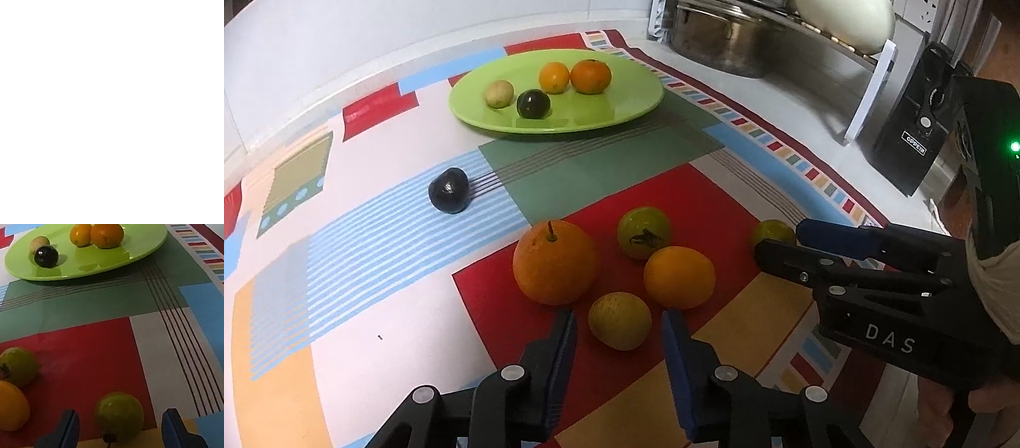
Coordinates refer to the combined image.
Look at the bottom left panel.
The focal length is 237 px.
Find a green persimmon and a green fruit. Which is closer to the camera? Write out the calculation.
Green persimmon: at (17, 366), depth ≈ 14.9 cm
Green fruit: at (119, 417), depth ≈ 12.1 cm
Depths: 12.1 < 14.9
Answer: green fruit
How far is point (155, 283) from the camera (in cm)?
23.0
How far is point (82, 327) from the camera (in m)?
0.20
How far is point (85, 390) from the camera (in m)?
0.16
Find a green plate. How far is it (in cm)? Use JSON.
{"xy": [140, 248], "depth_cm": 25.3}
